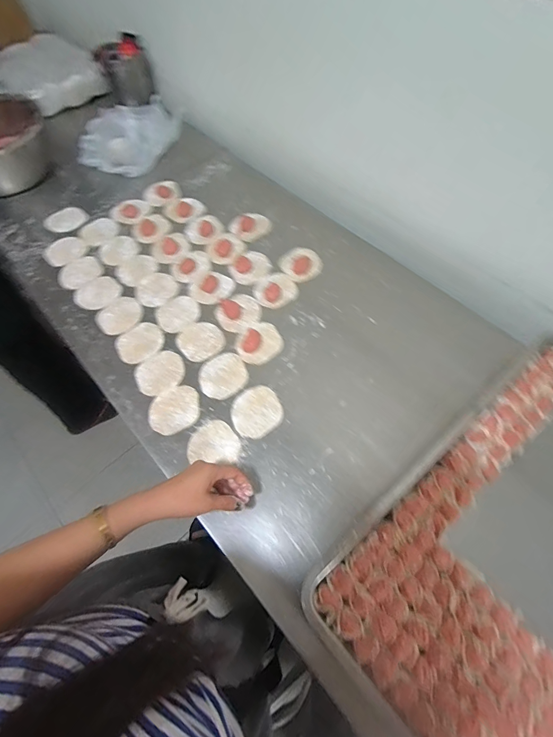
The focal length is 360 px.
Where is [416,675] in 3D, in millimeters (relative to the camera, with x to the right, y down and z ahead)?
(161, 353, 420)

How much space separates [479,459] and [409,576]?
0.197 m

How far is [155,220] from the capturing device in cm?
86.0

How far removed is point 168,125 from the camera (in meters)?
0.981

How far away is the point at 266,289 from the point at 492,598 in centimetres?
60.3

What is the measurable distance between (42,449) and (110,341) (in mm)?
1114

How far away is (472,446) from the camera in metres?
0.545

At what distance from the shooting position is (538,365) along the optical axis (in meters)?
0.601

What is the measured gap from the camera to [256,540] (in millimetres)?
519

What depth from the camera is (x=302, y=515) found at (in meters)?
0.537

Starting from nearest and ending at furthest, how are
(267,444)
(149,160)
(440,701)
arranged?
1. (440,701)
2. (267,444)
3. (149,160)

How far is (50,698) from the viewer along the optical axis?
18.0 cm

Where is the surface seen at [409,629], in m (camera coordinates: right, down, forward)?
(0.159, 0.314, 0.440)

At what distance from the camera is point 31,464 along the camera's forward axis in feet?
4.949

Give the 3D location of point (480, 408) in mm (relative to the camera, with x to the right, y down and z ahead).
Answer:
(317, 63, 572)

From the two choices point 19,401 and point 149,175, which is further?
point 19,401

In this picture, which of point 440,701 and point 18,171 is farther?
point 18,171

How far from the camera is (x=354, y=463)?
0.564m

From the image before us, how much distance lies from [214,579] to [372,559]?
0.939 meters

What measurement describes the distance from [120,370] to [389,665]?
59.5 centimetres

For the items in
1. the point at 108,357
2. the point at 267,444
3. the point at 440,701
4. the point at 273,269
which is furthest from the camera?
the point at 273,269

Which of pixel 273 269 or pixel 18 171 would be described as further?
pixel 18 171

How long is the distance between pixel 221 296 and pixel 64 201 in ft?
1.837
